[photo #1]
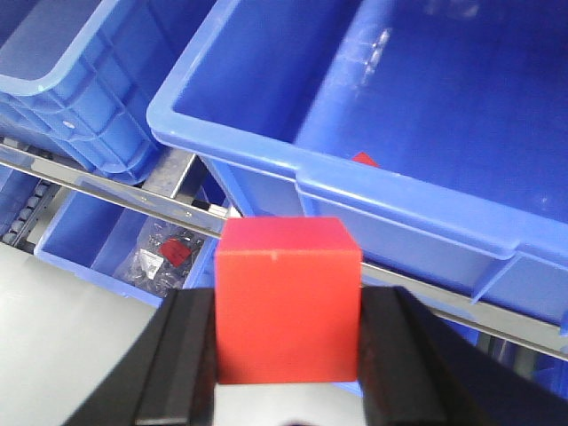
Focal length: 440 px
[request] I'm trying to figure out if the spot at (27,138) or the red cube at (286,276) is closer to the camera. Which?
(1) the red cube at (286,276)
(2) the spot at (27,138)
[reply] (1) the red cube at (286,276)
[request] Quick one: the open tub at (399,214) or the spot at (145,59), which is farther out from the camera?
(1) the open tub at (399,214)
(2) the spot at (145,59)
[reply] (2) the spot at (145,59)
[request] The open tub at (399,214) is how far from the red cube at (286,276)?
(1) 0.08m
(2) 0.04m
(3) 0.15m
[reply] (3) 0.15m
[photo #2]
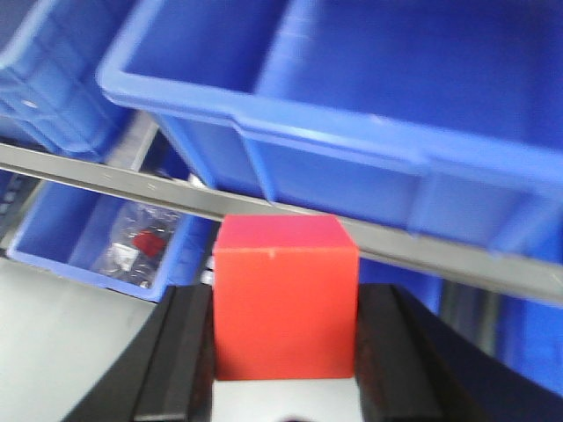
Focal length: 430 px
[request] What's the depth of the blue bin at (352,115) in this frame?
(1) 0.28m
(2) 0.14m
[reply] (1) 0.28m
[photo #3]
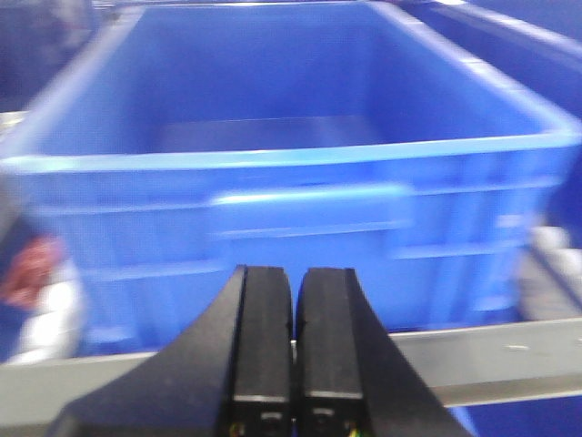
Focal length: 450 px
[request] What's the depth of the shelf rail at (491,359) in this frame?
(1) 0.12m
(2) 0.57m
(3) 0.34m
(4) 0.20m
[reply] (3) 0.34m
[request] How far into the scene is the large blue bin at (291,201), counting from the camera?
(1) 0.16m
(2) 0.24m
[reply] (2) 0.24m
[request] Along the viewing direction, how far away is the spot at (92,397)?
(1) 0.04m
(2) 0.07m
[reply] (2) 0.07m
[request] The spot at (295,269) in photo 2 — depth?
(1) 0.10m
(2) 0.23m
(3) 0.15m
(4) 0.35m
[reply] (1) 0.10m
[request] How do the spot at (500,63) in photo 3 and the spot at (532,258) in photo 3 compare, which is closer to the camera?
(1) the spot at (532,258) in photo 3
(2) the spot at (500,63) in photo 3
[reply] (1) the spot at (532,258) in photo 3
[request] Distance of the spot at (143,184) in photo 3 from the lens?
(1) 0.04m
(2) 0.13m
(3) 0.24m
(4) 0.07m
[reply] (3) 0.24m
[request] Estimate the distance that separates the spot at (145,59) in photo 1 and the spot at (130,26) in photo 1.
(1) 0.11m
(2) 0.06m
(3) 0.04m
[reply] (3) 0.04m
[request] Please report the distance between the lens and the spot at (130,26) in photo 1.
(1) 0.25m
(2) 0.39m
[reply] (2) 0.39m
